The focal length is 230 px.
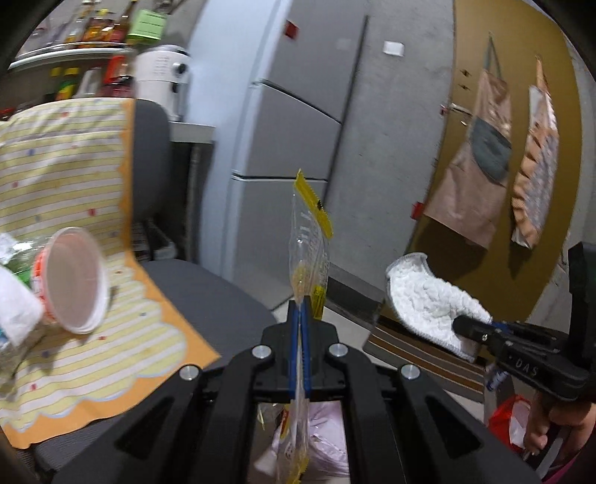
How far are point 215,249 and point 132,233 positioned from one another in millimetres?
316

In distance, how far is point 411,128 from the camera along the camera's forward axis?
2.585ft

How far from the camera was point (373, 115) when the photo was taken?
0.86 m

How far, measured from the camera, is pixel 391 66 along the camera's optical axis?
72.7cm

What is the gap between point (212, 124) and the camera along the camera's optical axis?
592mm

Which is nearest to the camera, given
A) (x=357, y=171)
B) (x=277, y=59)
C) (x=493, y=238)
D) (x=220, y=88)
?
(x=277, y=59)

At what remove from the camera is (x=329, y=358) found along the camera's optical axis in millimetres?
75

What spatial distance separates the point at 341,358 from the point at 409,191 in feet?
3.17

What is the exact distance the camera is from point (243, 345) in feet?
0.91

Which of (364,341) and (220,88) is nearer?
(220,88)

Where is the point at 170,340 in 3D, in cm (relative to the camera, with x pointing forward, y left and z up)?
(24.9, 16.4, -11.6)

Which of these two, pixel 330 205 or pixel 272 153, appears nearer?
pixel 272 153

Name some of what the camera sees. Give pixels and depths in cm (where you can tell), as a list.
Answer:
- red bag [510,421]
- striped yellow cloth [56,168]
- grey fridge [291,130]: 63.3 cm
- doormat [417,354]: 91.0 cm
- tipped paper cup [75,283]
- grey chair [209,298]: 34.4 cm

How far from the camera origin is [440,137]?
0.73 meters

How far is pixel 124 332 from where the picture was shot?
0.765 feet

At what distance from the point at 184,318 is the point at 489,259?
102.9 cm

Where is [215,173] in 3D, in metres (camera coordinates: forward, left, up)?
(0.631, 0.247, 0.234)

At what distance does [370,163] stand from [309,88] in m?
0.46
